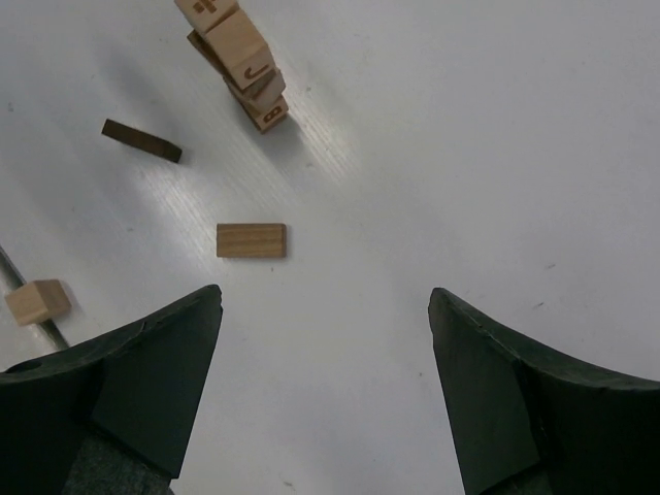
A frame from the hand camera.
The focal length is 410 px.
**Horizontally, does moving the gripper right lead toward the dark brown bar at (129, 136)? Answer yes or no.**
no

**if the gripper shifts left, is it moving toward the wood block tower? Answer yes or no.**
yes

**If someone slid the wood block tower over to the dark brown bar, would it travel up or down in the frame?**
down

